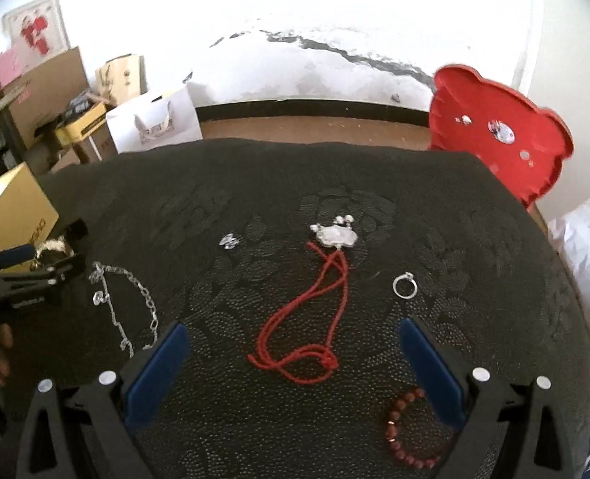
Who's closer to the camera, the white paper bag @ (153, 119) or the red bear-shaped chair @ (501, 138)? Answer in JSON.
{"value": "red bear-shaped chair"}
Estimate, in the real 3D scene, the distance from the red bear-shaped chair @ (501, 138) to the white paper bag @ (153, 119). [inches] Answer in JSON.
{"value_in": 51}
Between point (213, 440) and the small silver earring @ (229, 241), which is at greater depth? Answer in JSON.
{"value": "small silver earring @ (229, 241)"}
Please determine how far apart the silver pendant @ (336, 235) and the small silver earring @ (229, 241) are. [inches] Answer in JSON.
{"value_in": 4}
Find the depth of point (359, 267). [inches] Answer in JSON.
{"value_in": 8}
